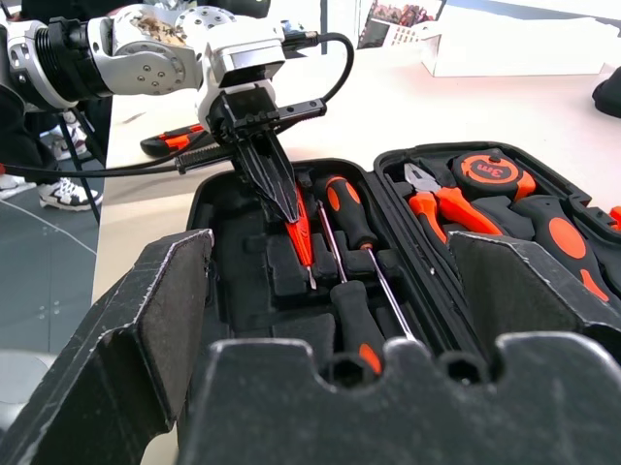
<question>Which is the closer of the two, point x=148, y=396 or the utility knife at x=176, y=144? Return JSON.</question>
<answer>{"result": "point x=148, y=396"}</answer>
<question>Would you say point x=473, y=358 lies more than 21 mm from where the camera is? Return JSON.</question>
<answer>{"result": true}</answer>
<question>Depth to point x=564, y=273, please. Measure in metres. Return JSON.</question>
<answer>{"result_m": 0.067}</answer>
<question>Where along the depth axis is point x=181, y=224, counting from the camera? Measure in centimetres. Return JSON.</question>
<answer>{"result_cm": 31.9}</answer>
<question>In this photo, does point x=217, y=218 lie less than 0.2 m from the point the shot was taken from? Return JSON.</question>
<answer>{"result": false}</answer>
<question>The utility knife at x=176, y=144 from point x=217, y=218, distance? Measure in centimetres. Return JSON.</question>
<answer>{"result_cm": 15.4}</answer>
